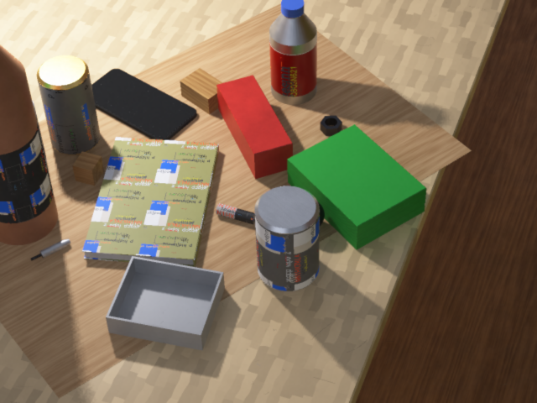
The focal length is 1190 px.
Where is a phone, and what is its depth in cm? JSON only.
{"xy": [141, 105], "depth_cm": 163.1}
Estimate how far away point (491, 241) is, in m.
2.292
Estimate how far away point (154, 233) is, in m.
1.460
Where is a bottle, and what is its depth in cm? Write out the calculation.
Position in the image: (293, 54)
Edges: (270, 52), (316, 52)
Size in pixels = 316 - 270 = 46 px
Physical size ≈ 6.1 cm
Distance from the camera = focal length * physical size / size in pixels = 1190 * 6.1 / 46 = 157.8 cm
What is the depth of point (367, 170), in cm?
148.3
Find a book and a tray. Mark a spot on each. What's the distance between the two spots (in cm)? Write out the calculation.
Book: at (153, 201), depth ≈ 149.7 cm
Tray: at (166, 303), depth ≈ 139.9 cm
Offset in the image plane ≈ 12.2 cm
Depth offset = 149.7 - 139.9 = 9.8 cm
Straight-line distance = sqrt(offset in the image plane^2 + depth offset^2) = sqrt(12.2^2 + 9.8^2) = 15.6 cm
